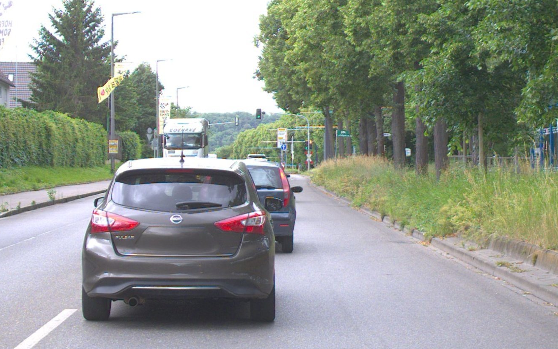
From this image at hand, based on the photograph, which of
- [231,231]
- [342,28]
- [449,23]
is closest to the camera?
[231,231]

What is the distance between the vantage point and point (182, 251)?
41.1ft

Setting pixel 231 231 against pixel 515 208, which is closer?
pixel 231 231

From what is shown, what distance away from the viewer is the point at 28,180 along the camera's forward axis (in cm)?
5908

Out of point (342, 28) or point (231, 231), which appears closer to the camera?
point (231, 231)

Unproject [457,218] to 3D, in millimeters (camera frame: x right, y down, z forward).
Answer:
(3219, 782, 26181)

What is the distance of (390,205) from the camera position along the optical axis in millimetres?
39679

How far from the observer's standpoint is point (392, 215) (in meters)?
36.6

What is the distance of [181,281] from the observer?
12436mm

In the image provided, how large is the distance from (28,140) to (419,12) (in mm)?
33704

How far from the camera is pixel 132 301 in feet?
41.2

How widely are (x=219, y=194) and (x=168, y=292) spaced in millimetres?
978

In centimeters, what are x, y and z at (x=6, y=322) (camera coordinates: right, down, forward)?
(-255, 138, 1356)

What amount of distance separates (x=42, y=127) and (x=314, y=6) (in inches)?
714

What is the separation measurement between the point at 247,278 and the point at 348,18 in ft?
127

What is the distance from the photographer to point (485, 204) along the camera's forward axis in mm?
24549

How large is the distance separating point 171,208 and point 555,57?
14489mm

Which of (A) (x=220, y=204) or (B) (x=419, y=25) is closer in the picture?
(A) (x=220, y=204)

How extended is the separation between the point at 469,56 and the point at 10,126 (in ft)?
115

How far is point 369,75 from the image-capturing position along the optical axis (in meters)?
60.2

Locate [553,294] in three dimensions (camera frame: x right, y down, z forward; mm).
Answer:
(3053, 1324, 16111)

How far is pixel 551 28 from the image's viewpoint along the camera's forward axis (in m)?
25.4

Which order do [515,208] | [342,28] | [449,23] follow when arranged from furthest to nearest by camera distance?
[342,28] > [449,23] > [515,208]
